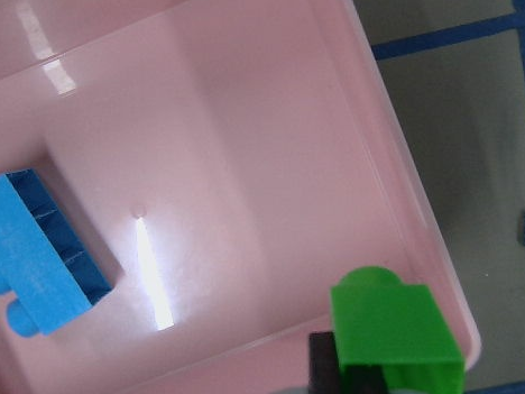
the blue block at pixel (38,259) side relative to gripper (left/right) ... left
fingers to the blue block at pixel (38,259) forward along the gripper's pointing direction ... 14.8 cm
